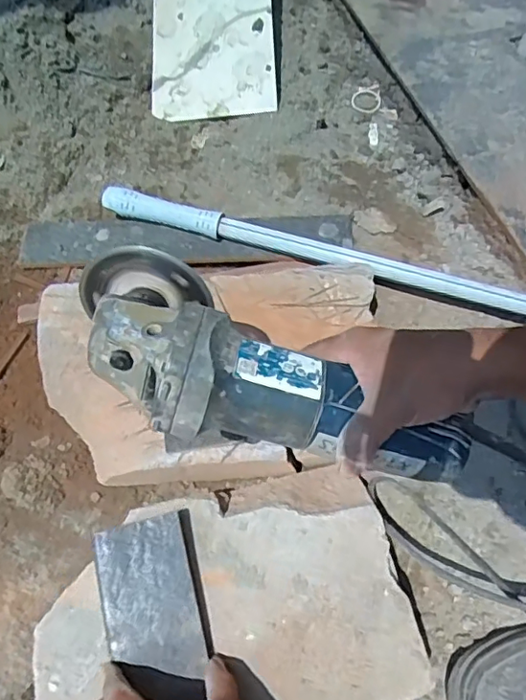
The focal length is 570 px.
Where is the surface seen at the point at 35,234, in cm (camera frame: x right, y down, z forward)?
(-27.8, -14.2, 70.2)

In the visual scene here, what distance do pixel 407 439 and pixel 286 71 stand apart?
0.653 meters

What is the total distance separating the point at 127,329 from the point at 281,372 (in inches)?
3.83

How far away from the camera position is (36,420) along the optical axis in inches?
24.20

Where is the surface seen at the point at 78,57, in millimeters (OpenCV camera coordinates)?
(-261, -413, 802)

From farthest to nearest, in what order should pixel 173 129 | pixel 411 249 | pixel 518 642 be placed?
pixel 173 129 → pixel 411 249 → pixel 518 642

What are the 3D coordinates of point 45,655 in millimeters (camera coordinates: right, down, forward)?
(-169, 237, 452)

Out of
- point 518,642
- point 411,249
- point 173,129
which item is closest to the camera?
point 518,642

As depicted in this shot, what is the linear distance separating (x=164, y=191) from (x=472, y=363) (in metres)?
0.520

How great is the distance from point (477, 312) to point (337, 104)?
1.264 feet

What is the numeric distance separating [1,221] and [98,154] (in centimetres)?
15.3

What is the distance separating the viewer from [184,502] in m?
0.496

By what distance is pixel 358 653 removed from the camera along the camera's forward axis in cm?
44.7

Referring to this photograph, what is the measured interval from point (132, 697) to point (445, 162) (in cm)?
67.7

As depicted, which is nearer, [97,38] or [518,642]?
[518,642]

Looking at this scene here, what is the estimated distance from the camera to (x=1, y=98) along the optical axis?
754 millimetres

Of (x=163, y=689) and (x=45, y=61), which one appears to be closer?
(x=163, y=689)

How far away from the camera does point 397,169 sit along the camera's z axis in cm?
76.1

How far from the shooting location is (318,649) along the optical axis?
0.450 metres

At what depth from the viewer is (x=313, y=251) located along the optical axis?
0.638 meters

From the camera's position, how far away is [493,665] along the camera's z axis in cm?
46.8

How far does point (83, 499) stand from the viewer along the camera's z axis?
578mm

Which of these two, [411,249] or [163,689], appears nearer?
[163,689]
